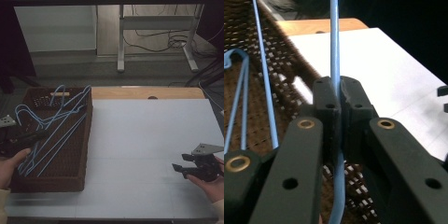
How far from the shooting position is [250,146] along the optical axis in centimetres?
26.9

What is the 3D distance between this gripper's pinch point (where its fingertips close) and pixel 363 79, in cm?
39.6

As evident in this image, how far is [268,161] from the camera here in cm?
6.9

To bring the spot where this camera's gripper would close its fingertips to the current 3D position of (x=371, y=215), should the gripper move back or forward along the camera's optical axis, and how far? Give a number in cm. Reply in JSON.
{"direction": "forward", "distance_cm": 14.1}

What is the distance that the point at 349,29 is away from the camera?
693mm

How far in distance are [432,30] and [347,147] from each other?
120.6 centimetres

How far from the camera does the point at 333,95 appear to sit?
0.324 ft

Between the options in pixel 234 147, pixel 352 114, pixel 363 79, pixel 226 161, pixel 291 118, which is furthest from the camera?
pixel 363 79

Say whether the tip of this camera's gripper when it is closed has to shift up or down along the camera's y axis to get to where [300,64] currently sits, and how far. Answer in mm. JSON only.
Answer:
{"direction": "up", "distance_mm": 58}

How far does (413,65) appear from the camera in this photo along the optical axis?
2.146ft

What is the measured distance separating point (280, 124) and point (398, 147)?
0.869ft

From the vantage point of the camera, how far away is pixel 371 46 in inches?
24.47

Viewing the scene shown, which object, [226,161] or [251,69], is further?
[251,69]

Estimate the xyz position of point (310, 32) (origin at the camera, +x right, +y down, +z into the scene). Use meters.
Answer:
(-0.075, -0.229, 0.577)

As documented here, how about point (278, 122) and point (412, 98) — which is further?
point (412, 98)

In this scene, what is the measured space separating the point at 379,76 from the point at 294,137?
48.4 centimetres

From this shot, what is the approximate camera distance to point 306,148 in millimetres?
66

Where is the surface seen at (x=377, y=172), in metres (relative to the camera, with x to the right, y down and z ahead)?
(0.015, 0.023, 0.078)

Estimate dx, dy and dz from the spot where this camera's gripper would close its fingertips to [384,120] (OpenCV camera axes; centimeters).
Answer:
(2.3, 0.8, -2.4)

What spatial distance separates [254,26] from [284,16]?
5.727ft

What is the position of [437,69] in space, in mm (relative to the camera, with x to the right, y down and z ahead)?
(534, -225, 1112)

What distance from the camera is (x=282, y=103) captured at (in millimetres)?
313

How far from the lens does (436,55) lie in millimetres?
1103

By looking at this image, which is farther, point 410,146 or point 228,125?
point 228,125

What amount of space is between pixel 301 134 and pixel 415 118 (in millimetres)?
443

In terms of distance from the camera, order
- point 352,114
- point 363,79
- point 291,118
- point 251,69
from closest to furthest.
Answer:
point 352,114 < point 291,118 < point 251,69 < point 363,79

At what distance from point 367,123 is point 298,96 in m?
0.214
